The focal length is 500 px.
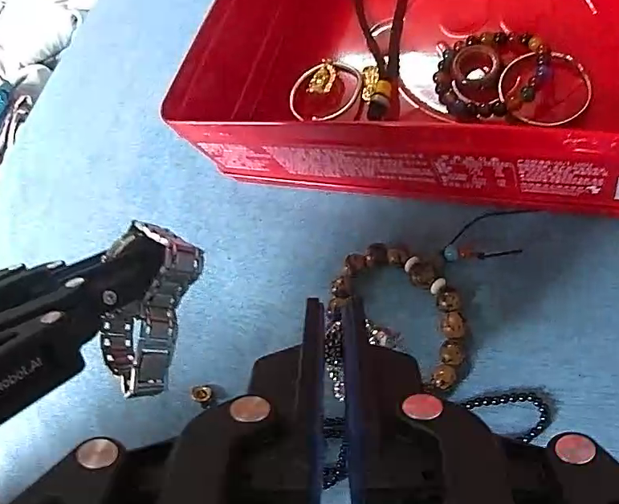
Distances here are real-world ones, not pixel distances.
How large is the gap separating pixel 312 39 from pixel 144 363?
223mm

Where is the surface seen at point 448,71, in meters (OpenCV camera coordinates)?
(0.072, -0.093, 0.236)

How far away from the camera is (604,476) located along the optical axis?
0.180 feet

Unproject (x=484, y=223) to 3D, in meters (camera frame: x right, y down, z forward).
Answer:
(0.077, -0.011, 0.207)

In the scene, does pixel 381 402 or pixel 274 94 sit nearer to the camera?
pixel 381 402

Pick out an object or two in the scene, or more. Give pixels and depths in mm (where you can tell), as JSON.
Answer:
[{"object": "brown bead bracelet", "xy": [445, 297]}, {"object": "silver metal watch", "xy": [156, 313], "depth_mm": 178}, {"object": "dark blue bead string", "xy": [517, 406]}, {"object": "silver chain necklace", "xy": [336, 362]}]

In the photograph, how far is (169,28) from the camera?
38.4 centimetres

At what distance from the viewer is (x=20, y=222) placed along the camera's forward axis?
395 millimetres

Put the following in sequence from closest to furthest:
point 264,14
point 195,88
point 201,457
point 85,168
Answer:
point 201,457
point 195,88
point 264,14
point 85,168

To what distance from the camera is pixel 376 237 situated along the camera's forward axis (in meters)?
0.230

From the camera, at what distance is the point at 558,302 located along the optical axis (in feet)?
0.596

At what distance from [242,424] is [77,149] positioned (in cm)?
38.1

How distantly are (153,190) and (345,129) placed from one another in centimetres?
17.8

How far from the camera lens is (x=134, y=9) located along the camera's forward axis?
435 millimetres

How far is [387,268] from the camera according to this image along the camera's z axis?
0.732 ft

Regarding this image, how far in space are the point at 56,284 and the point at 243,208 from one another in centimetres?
13.0

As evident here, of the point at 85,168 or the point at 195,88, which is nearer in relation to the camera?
the point at 195,88

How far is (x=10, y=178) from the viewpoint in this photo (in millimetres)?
438
